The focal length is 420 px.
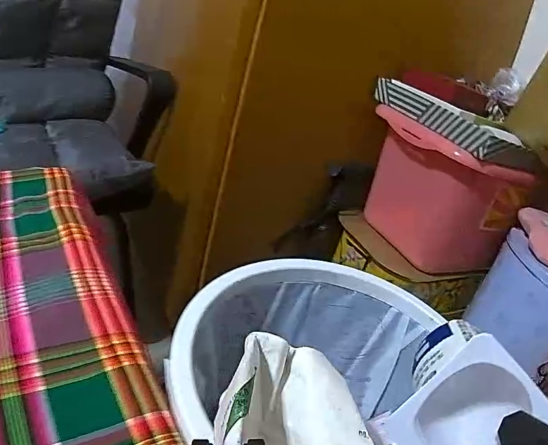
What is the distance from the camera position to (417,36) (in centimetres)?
61.0

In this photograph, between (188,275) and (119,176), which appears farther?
(188,275)

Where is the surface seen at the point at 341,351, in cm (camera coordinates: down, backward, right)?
(11.3, -36.2, 6.2)

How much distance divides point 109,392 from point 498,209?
0.585 metres

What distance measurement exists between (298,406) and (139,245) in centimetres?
84.0

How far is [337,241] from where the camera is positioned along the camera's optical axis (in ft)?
2.433

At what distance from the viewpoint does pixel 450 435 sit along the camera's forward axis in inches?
6.04

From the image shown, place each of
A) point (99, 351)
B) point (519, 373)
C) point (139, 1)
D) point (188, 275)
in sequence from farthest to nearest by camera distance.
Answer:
point (139, 1) → point (188, 275) → point (99, 351) → point (519, 373)

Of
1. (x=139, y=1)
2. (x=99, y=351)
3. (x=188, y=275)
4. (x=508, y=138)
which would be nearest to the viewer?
(x=99, y=351)

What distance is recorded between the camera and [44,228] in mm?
314

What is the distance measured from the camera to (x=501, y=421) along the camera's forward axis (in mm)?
147

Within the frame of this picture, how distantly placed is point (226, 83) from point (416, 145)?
26.7cm

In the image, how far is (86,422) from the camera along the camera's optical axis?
17.5 centimetres

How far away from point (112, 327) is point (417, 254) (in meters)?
0.497

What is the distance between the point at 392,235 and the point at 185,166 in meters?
0.354

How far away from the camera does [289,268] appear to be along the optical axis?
0.336m

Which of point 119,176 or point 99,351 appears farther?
point 119,176

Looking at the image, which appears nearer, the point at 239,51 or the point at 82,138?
the point at 239,51

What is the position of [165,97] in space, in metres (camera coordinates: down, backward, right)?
(-0.228, -0.707, -0.181)

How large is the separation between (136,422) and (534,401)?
18.9 cm

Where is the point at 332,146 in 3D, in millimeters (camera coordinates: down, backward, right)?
(-125, -667, 94)

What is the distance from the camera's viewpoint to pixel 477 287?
694 millimetres

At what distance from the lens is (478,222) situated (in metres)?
0.576
